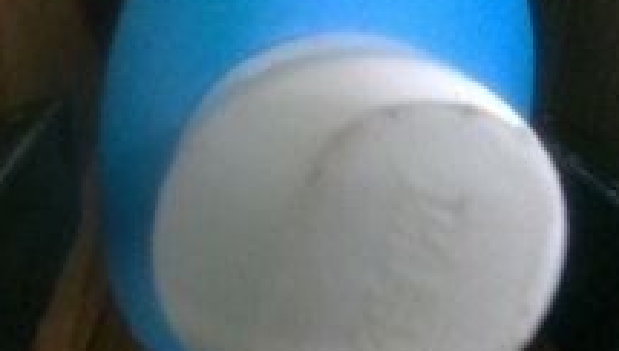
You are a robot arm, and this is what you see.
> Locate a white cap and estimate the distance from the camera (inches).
<358, 234>, 2.2 in
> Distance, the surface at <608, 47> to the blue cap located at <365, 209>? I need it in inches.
can't see any blue cap
